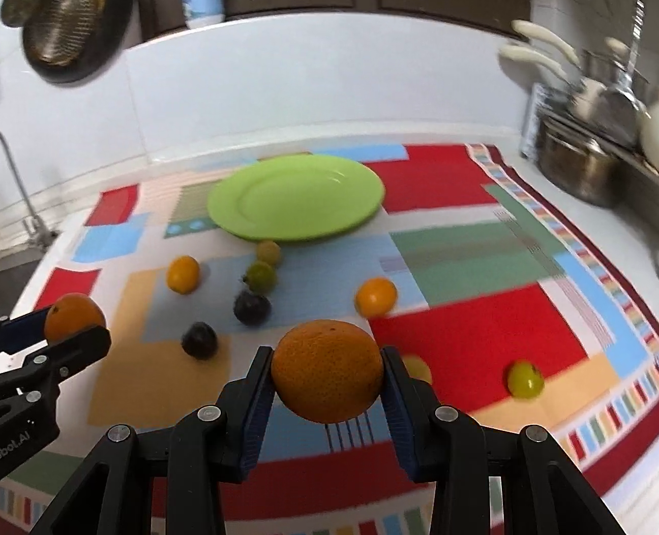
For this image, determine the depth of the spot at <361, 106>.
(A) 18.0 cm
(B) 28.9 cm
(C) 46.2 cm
(C)
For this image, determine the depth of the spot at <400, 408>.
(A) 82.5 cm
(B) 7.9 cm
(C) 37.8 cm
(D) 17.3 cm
(B)
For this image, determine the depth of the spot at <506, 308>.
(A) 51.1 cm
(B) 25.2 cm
(B)
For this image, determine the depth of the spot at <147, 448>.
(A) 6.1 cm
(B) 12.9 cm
(A)
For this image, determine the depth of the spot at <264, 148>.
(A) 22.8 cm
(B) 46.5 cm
(B)
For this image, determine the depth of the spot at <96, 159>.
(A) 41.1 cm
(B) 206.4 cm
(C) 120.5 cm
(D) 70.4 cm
(A)
